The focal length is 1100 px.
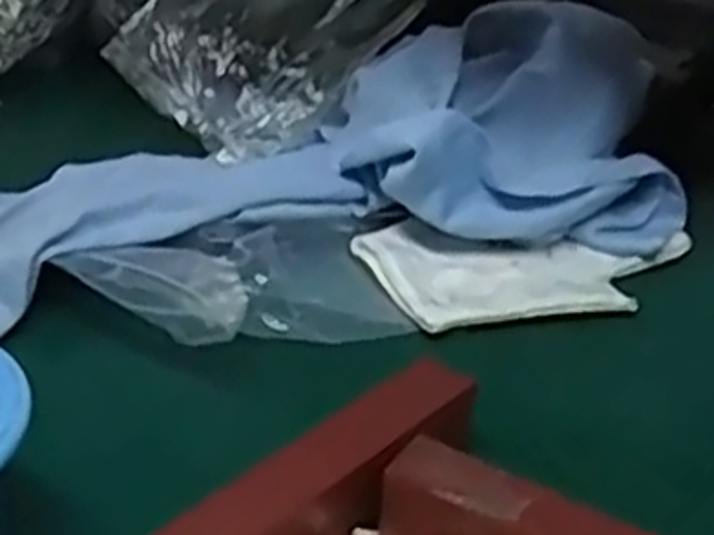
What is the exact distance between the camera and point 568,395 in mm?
704

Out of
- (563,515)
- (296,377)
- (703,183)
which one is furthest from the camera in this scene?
(703,183)

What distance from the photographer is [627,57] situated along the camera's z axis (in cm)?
58.8

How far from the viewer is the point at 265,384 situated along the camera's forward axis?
50.5 cm

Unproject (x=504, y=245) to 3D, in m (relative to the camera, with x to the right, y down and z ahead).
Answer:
(0.075, -0.011, 0.566)

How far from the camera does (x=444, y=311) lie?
513 millimetres

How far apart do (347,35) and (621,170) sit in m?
0.205

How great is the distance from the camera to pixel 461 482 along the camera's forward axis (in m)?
0.379

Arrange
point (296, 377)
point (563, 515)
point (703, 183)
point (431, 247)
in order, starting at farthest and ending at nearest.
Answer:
point (703, 183)
point (431, 247)
point (296, 377)
point (563, 515)

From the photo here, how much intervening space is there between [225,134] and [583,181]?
0.698 ft

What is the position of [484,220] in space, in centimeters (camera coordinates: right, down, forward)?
(6.4, -2.4, 56.0)

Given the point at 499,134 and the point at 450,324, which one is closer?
the point at 450,324

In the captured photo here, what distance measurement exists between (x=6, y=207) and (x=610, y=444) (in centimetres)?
39.7

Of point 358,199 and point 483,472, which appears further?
point 358,199

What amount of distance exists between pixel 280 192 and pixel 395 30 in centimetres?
16.0

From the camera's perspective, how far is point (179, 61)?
25.46 inches

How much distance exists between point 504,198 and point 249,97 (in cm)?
17.4

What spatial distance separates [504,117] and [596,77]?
0.050 metres

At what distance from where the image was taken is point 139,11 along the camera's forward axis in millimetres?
670

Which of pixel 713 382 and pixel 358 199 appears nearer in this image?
pixel 358 199

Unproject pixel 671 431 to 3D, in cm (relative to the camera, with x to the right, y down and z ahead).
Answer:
(19.4, 10.2, 69.4)

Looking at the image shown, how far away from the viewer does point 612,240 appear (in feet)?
1.862

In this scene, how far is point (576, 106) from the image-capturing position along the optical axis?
0.576 m
